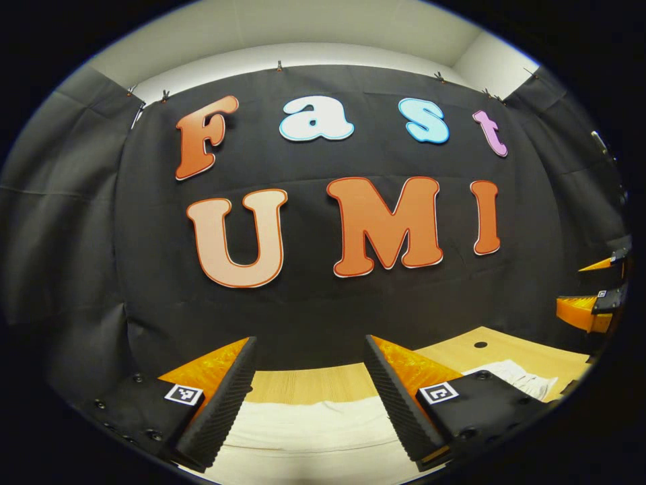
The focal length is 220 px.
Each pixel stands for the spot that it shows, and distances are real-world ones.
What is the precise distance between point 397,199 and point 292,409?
0.82 meters

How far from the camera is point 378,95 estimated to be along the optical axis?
2.325ft

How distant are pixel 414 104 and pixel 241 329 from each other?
1.26m

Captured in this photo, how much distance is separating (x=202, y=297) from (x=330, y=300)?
442mm

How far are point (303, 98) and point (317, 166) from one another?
0.40 m

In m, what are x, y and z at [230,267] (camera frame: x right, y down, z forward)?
(-0.299, 0.093, 0.648)

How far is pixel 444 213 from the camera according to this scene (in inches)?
27.12

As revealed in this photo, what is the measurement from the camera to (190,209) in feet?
2.14

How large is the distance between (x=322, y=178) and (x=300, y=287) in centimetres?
41.2

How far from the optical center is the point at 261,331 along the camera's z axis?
652 mm

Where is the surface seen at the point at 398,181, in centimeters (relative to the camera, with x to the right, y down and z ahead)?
(26.3, -24.0, 69.0)

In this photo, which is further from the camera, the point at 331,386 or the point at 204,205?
the point at 204,205

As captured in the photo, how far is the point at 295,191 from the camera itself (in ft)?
2.23

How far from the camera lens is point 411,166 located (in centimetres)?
69.1

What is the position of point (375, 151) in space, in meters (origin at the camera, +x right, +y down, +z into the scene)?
(0.193, -0.372, 0.704)

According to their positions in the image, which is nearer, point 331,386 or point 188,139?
point 331,386

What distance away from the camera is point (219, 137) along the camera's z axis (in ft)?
2.23

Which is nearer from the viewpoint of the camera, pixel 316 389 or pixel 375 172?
pixel 316 389

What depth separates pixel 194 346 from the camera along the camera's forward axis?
0.60 meters

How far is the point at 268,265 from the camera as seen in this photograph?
0.66m

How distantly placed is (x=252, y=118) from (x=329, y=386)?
3.755ft
